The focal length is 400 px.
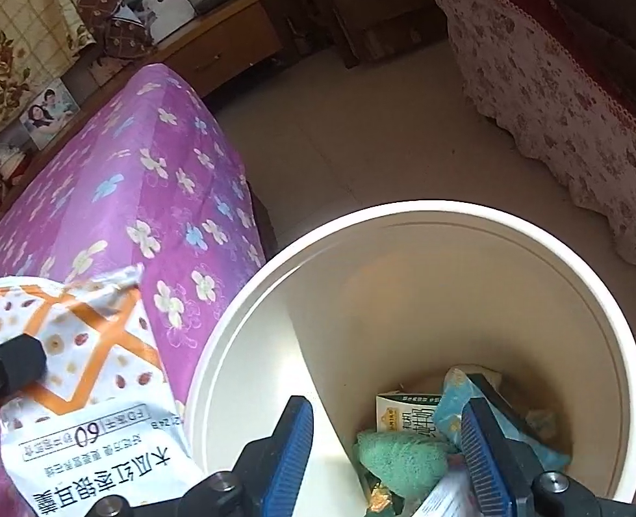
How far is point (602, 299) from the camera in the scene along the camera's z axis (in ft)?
0.521

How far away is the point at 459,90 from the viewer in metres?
0.940

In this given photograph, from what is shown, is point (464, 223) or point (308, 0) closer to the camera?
point (464, 223)

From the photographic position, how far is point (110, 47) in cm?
120.1

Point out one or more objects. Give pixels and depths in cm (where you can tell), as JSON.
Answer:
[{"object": "green sponge", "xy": [403, 465], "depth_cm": 30.8}, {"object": "bin", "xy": [260, 309], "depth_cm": 27.6}, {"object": "packet", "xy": [85, 360]}]

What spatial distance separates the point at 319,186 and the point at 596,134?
2.049ft

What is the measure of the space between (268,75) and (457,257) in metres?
1.561

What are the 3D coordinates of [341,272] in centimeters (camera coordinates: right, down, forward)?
(1.7, 1.0, 28.9)

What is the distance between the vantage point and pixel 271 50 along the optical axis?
1338mm

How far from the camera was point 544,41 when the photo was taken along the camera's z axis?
398 mm

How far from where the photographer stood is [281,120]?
4.062 ft

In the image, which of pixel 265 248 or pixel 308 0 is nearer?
pixel 265 248

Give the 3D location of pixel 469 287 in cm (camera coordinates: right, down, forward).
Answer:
(10.8, 2.0, 27.1)

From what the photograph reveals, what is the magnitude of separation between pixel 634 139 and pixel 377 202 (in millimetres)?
535

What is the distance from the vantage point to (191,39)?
121.1 centimetres

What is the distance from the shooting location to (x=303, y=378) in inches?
12.70

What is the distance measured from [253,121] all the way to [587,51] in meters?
1.171

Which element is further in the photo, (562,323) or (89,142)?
(89,142)
